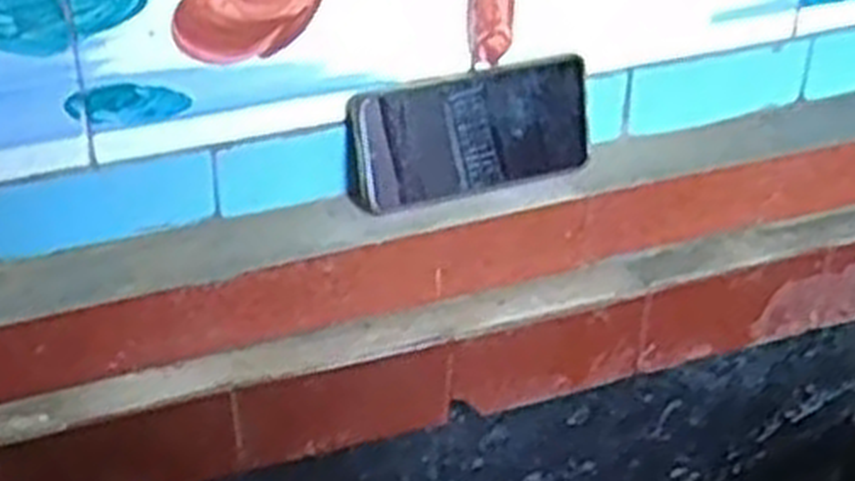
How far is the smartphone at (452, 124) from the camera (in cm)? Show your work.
Edge pixels: (348, 160), (587, 110)
Actual span parallel to the image plane ≈ 16.1 cm
Apparent span = sqrt((587 - 348)^2 + (160 - 110)^2) = 244 px
Focal length ≈ 1180 px
Depth = focal length * actual span / apparent span = 1180 * 16.1 / 244 = 77.9 cm
